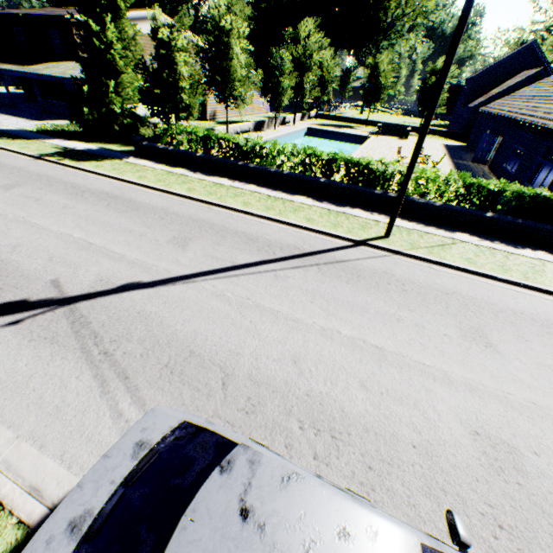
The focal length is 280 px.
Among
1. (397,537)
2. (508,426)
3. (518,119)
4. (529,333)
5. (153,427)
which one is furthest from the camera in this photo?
(518,119)

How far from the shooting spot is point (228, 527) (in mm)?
1962

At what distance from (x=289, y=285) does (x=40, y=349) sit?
513 centimetres

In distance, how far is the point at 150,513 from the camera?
2123mm

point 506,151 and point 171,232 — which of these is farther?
point 506,151

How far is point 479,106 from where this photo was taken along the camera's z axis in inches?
1363

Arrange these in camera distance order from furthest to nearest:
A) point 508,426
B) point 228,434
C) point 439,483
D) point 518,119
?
point 518,119, point 508,426, point 439,483, point 228,434

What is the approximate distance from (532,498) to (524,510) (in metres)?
0.26

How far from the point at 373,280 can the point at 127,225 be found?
25.5 feet

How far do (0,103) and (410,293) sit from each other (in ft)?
132

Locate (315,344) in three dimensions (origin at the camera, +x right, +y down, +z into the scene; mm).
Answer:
(789, 1361, 5547)

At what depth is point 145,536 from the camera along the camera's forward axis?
2.00 metres

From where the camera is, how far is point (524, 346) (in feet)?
19.7

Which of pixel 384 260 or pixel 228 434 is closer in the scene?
pixel 228 434

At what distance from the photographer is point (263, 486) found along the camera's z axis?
7.20ft

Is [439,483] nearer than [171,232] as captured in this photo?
Yes

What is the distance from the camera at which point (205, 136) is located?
14.0 m

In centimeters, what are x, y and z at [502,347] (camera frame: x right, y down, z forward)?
(484, 153, 592)

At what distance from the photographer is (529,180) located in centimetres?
1482

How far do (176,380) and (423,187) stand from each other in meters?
11.5

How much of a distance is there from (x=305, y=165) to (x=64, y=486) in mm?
12664

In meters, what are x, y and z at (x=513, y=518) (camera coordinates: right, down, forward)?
(3.01, 3.06, 3.51)

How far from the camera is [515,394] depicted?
4996 millimetres
